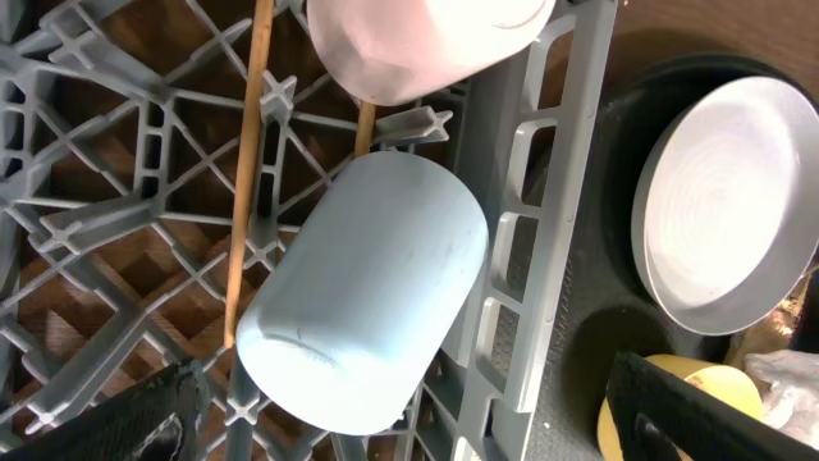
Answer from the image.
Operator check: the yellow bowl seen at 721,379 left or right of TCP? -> right
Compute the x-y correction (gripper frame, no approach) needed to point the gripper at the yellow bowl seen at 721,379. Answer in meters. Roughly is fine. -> right: 0.22, down: 0.15
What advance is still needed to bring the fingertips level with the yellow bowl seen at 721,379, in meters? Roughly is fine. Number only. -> 0.14
